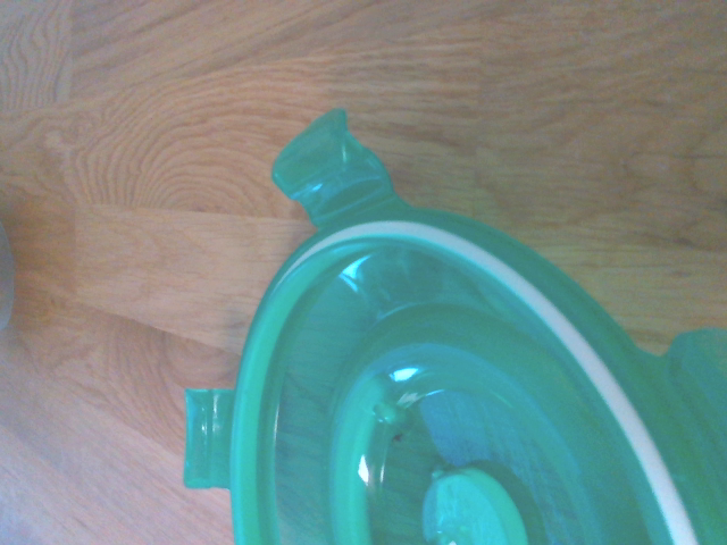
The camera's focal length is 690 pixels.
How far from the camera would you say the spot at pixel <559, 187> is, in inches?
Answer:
6.1in
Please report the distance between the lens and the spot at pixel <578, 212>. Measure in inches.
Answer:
6.0in
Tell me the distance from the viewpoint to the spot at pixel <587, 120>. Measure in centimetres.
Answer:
15.0cm
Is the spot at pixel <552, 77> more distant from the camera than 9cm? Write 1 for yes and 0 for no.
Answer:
1
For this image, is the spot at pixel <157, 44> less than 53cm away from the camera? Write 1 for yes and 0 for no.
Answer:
1
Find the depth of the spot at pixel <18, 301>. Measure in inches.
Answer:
16.4in
